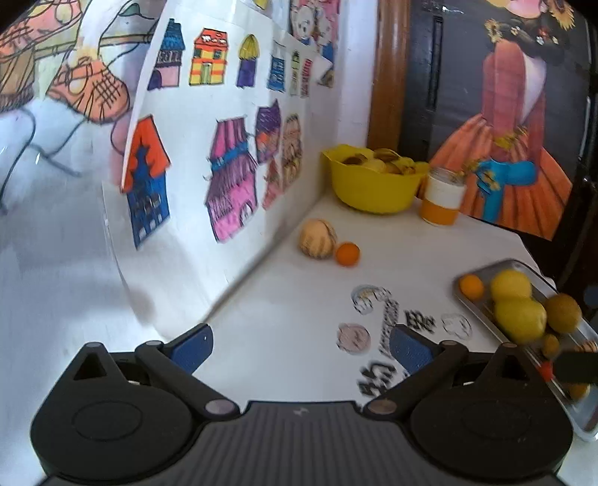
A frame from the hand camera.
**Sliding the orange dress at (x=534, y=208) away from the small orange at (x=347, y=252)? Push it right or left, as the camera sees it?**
right

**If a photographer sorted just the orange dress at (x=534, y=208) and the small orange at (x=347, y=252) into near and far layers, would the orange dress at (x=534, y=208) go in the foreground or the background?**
the background

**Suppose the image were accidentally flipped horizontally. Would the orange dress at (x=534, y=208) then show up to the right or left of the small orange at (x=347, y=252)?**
left

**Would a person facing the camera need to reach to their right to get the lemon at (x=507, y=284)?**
no

